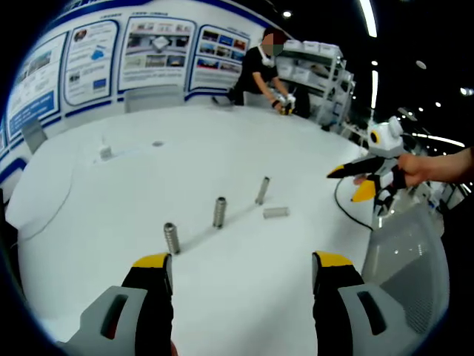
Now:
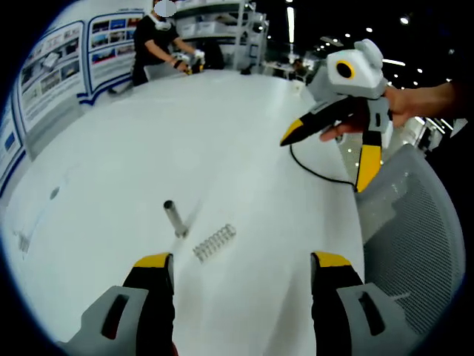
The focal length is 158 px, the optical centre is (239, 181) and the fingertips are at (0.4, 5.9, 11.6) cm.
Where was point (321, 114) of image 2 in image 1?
[357, 165]
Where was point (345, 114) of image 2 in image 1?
[373, 169]
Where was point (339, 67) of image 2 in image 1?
[371, 135]
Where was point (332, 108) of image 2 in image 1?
[365, 162]
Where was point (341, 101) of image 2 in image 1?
[372, 159]
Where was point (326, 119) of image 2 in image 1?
[360, 169]
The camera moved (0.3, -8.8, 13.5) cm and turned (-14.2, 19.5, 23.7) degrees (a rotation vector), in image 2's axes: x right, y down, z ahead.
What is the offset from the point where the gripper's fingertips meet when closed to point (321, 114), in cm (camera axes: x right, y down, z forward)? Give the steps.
Match in image 1: (357, 165)
Lens distortion: too large to triangulate
Depth by eye ≈ 18.5 cm
Right of the camera ≈ 11.5 cm
Down from the camera ≈ -9.4 cm
Offset = (right, down, depth) − fingertips = (11.5, -9.4, 18.5) − (0.4, 5.9, 11.6) = (11.1, -15.3, 6.9) cm
Between the fingers? no
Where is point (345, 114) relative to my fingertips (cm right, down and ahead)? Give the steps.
Match in image 1: (373, 169)
Lens distortion: too large to triangulate
Depth by eye ≈ 17.5 cm
Right of the camera ≈ 15.3 cm
Down from the camera ≈ -9.7 cm
Offset = (right, down, depth) − fingertips = (15.3, -9.7, 17.5) − (0.4, 5.9, 11.6) = (14.9, -15.6, 5.9) cm
Between the fingers? no
